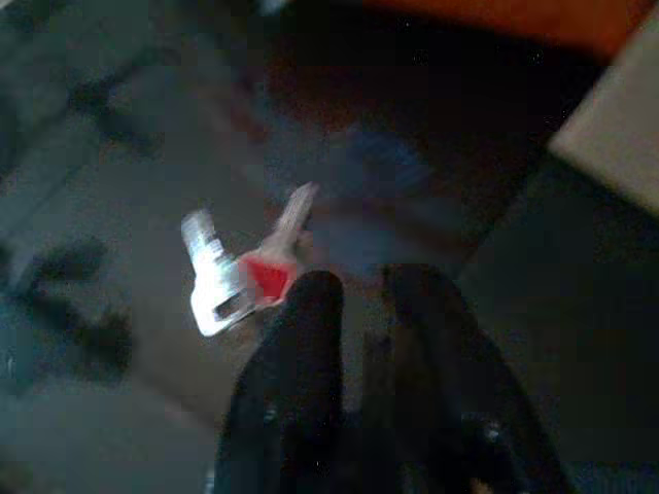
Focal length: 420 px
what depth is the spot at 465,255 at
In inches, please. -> I'd say 5.7 in.
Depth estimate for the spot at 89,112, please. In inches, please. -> That's 7.5 in.
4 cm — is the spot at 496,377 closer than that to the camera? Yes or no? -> no
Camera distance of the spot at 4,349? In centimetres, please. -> 15.1 cm or so.
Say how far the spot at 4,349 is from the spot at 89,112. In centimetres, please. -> Just about 10.7 cm.
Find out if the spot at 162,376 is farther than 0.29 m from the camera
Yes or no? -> no
